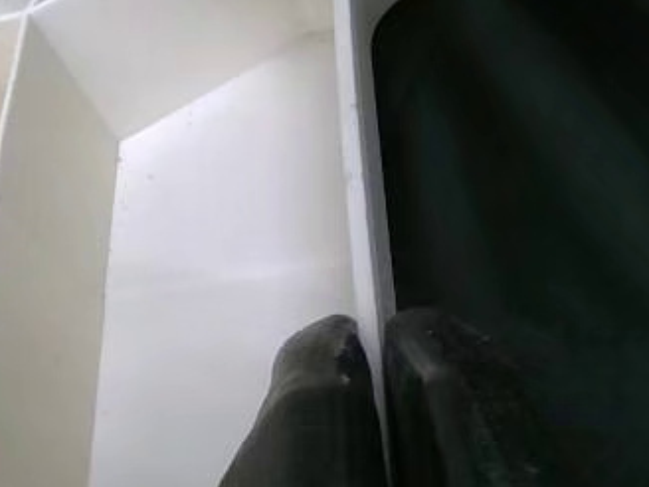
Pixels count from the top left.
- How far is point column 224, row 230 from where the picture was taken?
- 0.156 meters
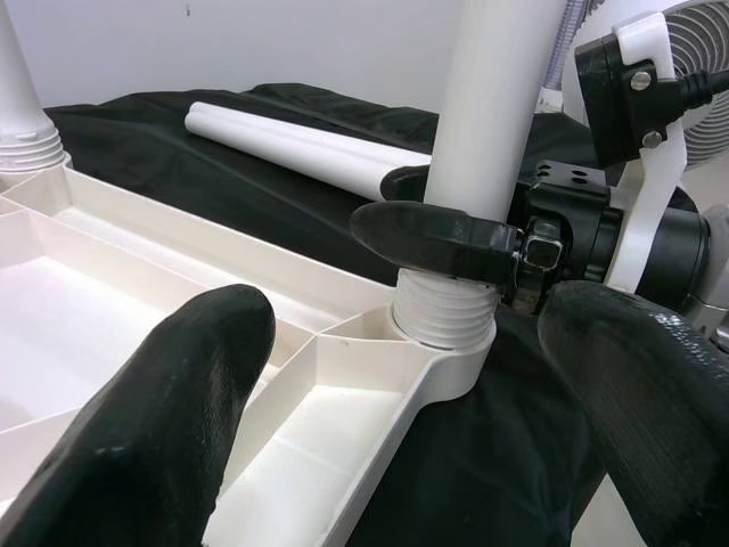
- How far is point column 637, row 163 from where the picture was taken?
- 0.150 meters
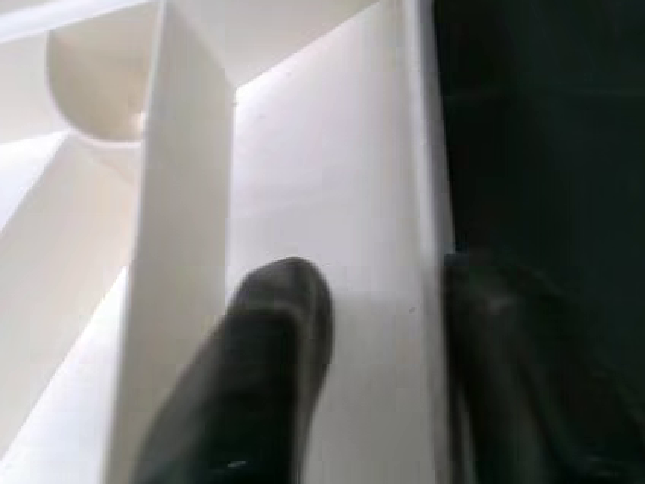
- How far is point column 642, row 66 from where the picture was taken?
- 0.156 meters
